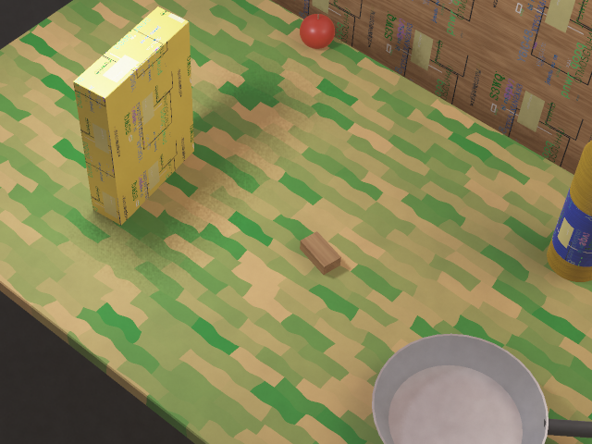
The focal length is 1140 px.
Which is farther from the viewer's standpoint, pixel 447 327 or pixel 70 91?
pixel 70 91

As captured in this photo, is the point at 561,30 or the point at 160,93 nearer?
the point at 160,93

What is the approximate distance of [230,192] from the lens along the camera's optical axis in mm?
1824

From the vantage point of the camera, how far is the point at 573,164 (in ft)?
7.290

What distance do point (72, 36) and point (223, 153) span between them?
1.270 ft

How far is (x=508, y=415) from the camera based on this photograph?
1.589 meters

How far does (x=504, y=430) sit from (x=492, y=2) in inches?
34.38

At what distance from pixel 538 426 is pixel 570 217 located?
0.313 m

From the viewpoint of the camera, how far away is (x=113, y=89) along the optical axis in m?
1.564

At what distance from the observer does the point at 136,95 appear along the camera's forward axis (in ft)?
5.329

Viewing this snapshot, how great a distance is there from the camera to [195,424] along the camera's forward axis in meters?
1.565

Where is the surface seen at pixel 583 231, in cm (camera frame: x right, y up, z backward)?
(41.6, -1.4, -165.3)

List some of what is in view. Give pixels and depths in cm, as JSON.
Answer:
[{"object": "box", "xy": [137, 114], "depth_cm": 165.2}]

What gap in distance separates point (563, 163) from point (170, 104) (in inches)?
34.65

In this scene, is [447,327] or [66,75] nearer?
[447,327]

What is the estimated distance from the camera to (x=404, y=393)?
1.604m

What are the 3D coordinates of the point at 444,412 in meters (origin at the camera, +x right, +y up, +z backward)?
(0.207, -0.265, -1.588)

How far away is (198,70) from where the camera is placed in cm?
199.3
